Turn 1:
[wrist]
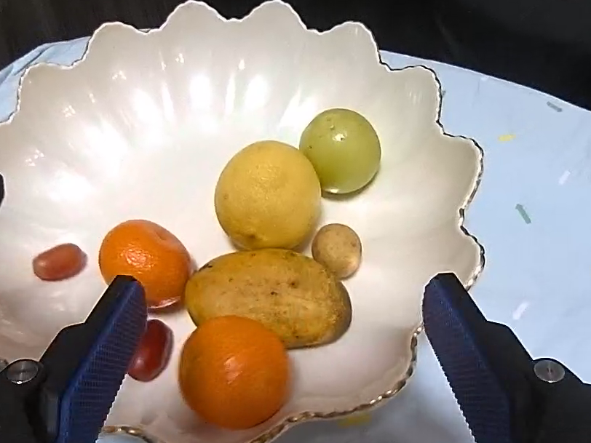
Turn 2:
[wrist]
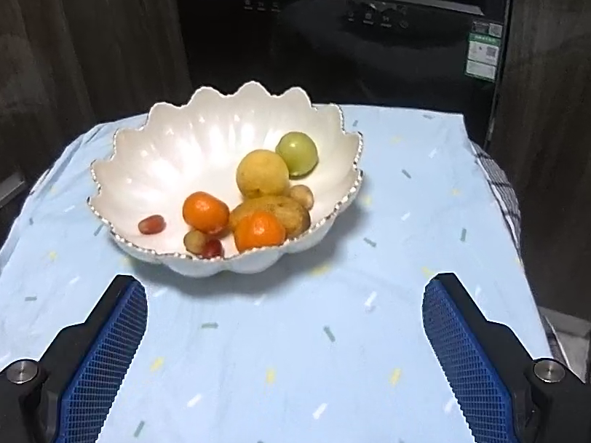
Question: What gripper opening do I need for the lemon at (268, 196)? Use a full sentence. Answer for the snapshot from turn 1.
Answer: The estimated width of the lemon at (268, 196) is 53 mm.

